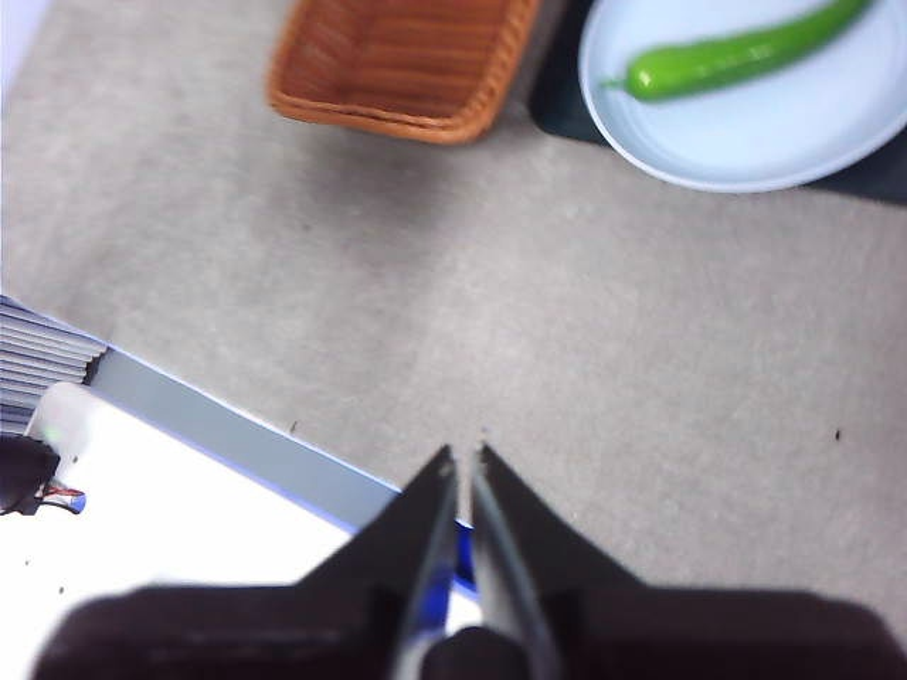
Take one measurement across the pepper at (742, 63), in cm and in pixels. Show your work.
True size ≈ 2.6 cm
Endpoints: (735, 34), (747, 80)
Size in pixels = √((747 - 735)² + (80 - 34)²) = 48 px
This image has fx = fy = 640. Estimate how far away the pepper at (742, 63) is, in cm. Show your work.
Distance = focal length × true size / size in pixels = 640 × 2.6 / 48 = 34.7 cm
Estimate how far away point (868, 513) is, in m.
0.324
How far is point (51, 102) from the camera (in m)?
0.698
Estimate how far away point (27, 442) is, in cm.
59.8
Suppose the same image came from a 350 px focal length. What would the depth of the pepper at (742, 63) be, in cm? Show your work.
Distance = focal length × true size / size in pixels = 350 × 2.6 / 48 = 19.0 cm
